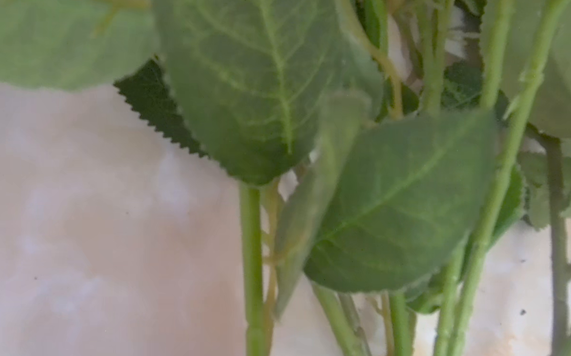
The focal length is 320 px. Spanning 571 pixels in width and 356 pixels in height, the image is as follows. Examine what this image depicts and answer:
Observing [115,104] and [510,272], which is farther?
[510,272]

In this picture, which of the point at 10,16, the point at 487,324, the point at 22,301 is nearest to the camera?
the point at 10,16

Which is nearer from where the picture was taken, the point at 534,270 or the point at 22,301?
the point at 22,301

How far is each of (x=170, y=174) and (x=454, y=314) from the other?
0.096m

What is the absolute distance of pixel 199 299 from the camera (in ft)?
0.328

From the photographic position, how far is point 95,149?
0.097 m

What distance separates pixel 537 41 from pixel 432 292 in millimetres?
68

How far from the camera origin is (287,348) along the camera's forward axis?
0.106 m

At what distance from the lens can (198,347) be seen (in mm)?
98

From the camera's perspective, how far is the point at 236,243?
0.347 ft

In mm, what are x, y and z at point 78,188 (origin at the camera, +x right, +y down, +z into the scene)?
(-65, 3, 94)

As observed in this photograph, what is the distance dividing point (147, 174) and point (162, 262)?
0.027 m

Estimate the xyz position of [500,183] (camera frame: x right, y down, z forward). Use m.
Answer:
(0.057, 0.002, 0.093)

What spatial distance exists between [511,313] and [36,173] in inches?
7.06

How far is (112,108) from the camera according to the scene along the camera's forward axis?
10.0 centimetres

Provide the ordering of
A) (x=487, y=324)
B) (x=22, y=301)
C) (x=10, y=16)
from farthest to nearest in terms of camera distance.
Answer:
(x=487, y=324), (x=22, y=301), (x=10, y=16)

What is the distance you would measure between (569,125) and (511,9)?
45mm

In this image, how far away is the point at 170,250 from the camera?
99 mm

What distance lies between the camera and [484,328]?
0.129 m

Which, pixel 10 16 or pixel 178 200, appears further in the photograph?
pixel 178 200

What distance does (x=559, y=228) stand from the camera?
0.122 metres

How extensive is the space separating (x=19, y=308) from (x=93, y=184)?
1.59 inches

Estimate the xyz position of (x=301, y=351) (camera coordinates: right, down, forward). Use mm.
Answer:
(5, 57, 107)
